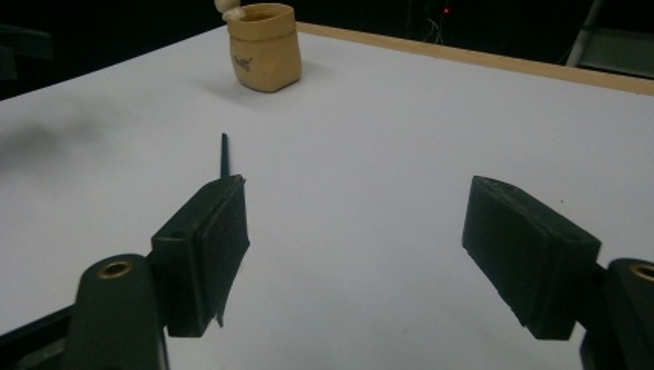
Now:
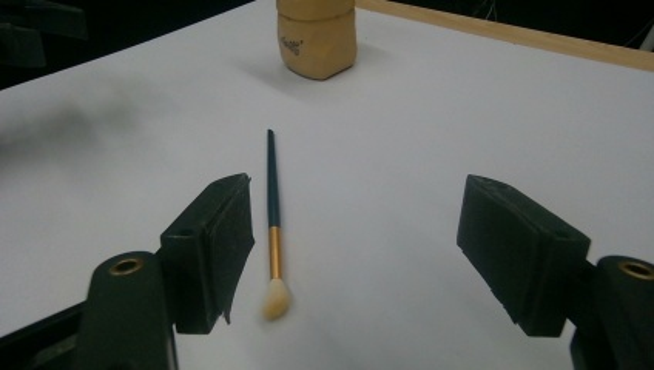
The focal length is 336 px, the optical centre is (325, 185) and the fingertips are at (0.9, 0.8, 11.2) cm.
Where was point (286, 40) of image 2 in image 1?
[237, 59]
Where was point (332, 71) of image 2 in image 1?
[280, 84]
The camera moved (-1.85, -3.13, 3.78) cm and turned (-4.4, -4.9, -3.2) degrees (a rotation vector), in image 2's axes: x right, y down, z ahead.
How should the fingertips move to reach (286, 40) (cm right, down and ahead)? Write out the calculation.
In image 1: (237, 59)
Lens distortion: small
Corrected for the turn = (237, 59) rotated by (4.4, 4.9, 3.2) degrees = (273, 27)
Shift in x = 273 - 286 = -13 px
Pixels from centre = 273 - 325 = -52 px
Depth = (focal length * move right - pixels from centre * move ahead) / shift = (336 * (-1.85) - (-52) * 3.78) / (-13) = (-621.6 - (-196.56)) / (-13) = -425.04 / (-13) = 32.7 cm
Right of the camera = (x - centre x) * depth / focal length = (286 - 325) * 32.7 / 336 = -3.8 cm
Down from the camera = (y - centre y) * depth / focal length = (40 - 185) * 32.7 / 336 = -14.1 cm
From the fingertips = (right, down, depth) - fingertips = (-3.8, -14.1, 32.7) - (0.9, 0.8, 11.2) = (-4.7, -14.9, 21.5) cm
Between the fingers? no
